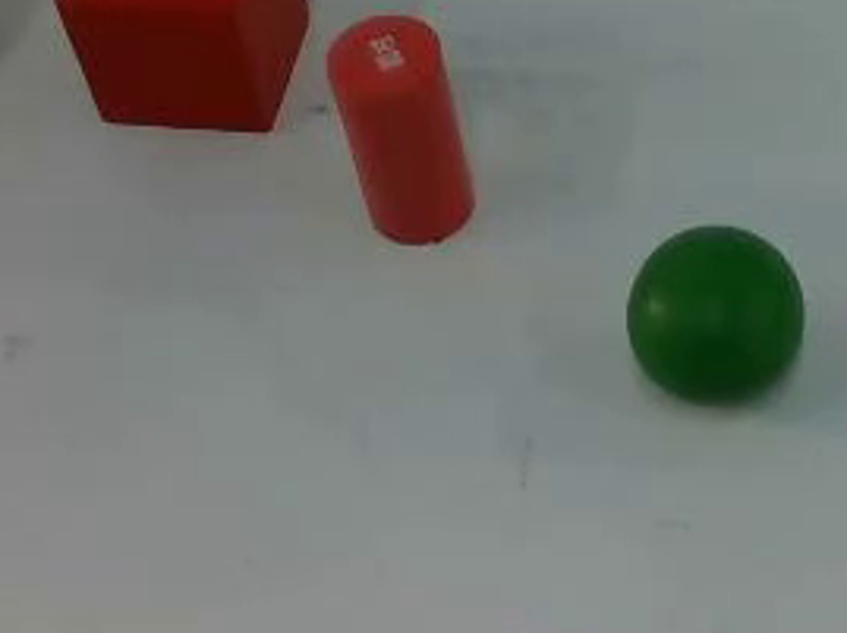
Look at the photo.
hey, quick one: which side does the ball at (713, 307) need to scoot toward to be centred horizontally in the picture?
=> Left
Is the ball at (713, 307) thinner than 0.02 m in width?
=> No
